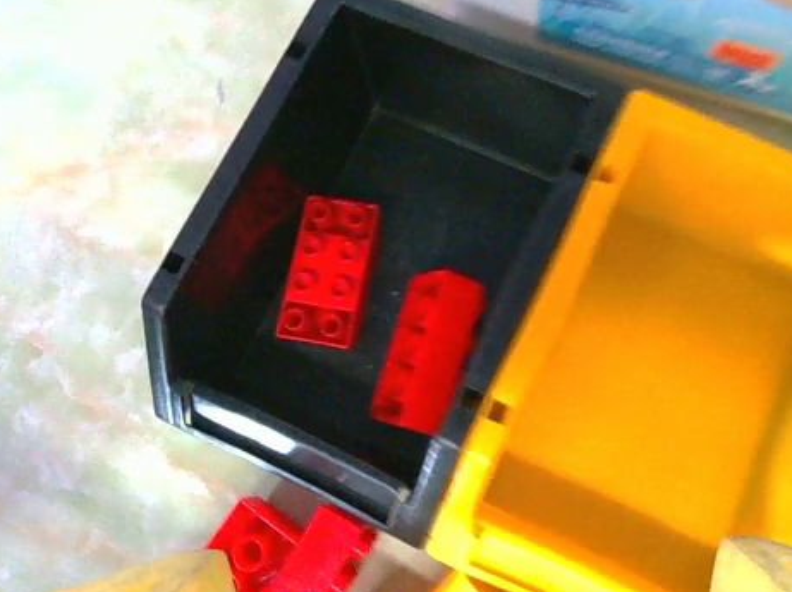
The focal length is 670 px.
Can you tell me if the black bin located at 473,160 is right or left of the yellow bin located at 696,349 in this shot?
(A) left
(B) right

(A) left

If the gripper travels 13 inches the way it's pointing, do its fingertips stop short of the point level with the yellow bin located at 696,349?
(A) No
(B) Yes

(A) No

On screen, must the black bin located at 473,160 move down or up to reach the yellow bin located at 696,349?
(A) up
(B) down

(B) down

